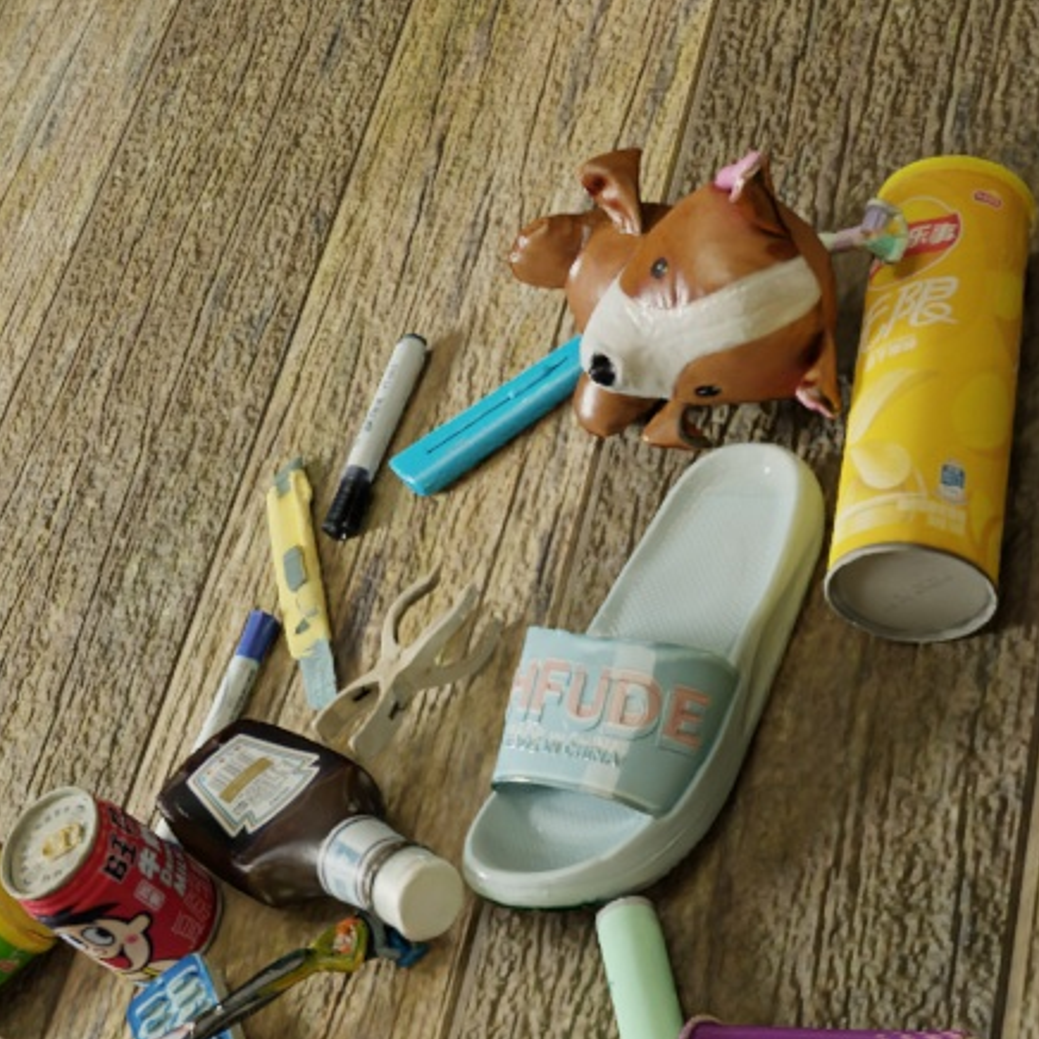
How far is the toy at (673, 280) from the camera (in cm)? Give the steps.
Opposite edges: (511, 274), (834, 274)
Real size across the view ≈ 14.7 cm
Size in the image = 834 - 511 = 323 px
Focal length ≈ 2190 px
Distance = focal length * real size / size in the image = 2190 * 14.7 / 323 = 99.7 cm
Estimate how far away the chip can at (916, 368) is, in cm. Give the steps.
Opposite edges: (937, 157), (895, 640)
Real size across the view ≈ 20.7 cm
Size in the image = sqrt((937 - 895)^2 + (640 - 157)^2) = 485 px
Distance = focal length * real size / size in the image = 2190 * 20.7 / 485 = 93.5 cm
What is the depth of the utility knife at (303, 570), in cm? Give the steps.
Opposite edges: (281, 465), (316, 712)
Real size across the view ≈ 13.2 cm
Size in the image = sqrt((316 - 281)^2 + (712 - 465)^2) = 249 px
Distance = focal length * real size / size in the image = 2190 * 13.2 / 249 = 116.1 cm
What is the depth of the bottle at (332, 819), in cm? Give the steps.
Opposite edges: (181, 767), (465, 910)
Real size across the view ≈ 14.7 cm
Size in the image = sqrt((465 - 181)^2 + (910 - 767)^2) = 318 px
Distance = focal length * real size / size in the image = 2190 * 14.7 / 318 = 101.2 cm
